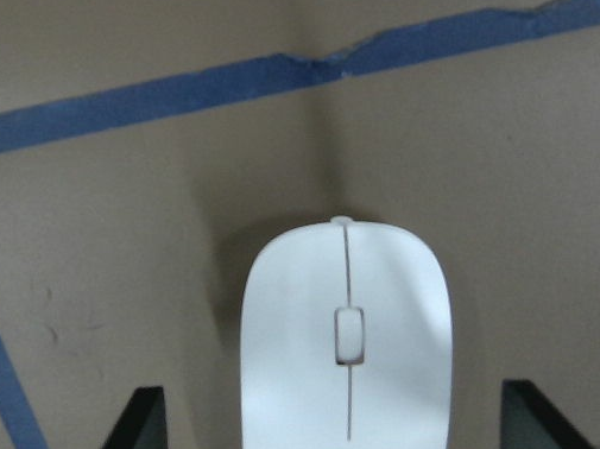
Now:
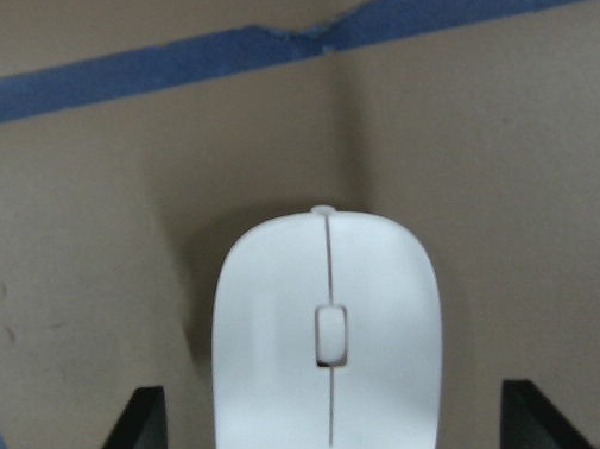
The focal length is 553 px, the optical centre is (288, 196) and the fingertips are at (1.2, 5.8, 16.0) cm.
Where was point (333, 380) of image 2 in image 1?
[351, 377]
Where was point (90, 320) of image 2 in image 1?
[127, 321]
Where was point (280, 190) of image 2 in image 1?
[303, 202]
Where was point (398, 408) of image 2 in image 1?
[411, 403]
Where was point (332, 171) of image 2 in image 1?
[350, 185]
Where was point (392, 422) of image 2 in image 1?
[406, 416]
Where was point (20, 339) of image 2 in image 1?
[62, 339]
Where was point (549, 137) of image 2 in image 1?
[551, 153]
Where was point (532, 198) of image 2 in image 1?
[536, 210]
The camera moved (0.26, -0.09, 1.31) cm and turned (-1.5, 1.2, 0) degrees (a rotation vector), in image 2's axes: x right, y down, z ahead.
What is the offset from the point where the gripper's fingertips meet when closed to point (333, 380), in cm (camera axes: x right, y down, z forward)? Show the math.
Same point in image 1: (351, 377)
Lens distortion: small
With the camera's turn undone = (351, 377) rotated by (1.5, -1.2, 0) degrees = (339, 361)
Parallax in y = 361 - 380 = -19 px
Pixels from centre = 361 - 196 = 165 px
Depth = (focal length * move down - pixels from centre * move ahead) / parallax = (553 * (-0.09) - 165 * 1.31) / (-19) = (-49.77 - 216.15) / (-19) = -265.92 / (-19) = 14.0 cm
Right of the camera = (x - centre x) * depth / focal length = (333 - 288) * 14.0 / 553 = 1.1 cm
Down from the camera = (y - centre y) * depth / focal length = (380 - 196) * 14.0 / 553 = 4.7 cm
From the fingertips = (right, down, depth) - fingertips = (1.1, 4.7, 14.0) - (1.2, 5.8, 16.0) = (-0.1, -1.1, -2.0) cm
Between the fingers? maybe
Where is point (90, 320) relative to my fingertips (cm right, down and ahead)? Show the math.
Same point in image 1: (127, 321)
Lens distortion: small
With the camera's turn undone = (127, 321) rotated by (1.5, -1.2, 0) degrees = (115, 307)
Parallax in x = 115 - 90 = 25 px
Pixels from centre = 115 - 288 = -173 px
Depth = (focal length * move right - pixels from centre * move ahead) / parallax = (553 * 0.26 - (-173) * 1.31) / 25 = (143.78 - (-226.63)) / 25 = 370.41 / 25 = 14.8 cm
Right of the camera = (x - centre x) * depth / focal length = (90 - 288) * 14.8 / 553 = -5.3 cm
Down from the camera = (y - centre y) * depth / focal length = (320 - 196) * 14.8 / 553 = 3.3 cm
From the fingertips = (right, down, depth) - fingertips = (-5.3, 3.3, 14.8) - (1.2, 5.8, 16.0) = (-6.5, -2.5, -1.2) cm
Between the fingers? no
